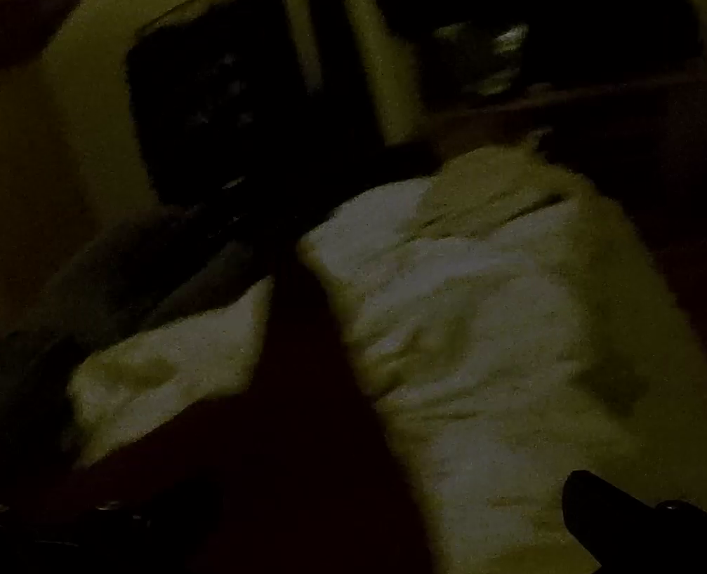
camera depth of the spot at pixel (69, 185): 2.66 meters.
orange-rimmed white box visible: No.
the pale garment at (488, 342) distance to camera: 0.51 meters.
